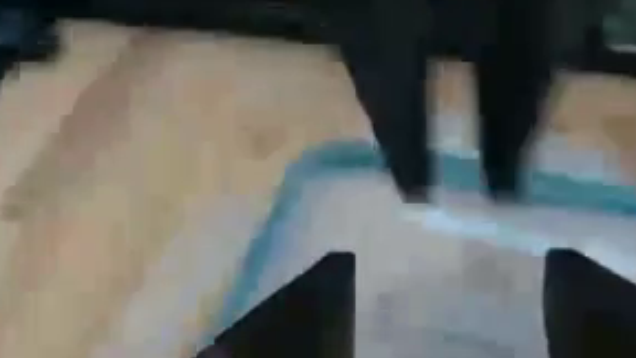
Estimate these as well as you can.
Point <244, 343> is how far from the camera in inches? around 3.0 inches
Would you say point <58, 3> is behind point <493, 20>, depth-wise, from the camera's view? yes
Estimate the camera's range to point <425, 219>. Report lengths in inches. around 14.7 inches
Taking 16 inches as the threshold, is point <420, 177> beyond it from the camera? no
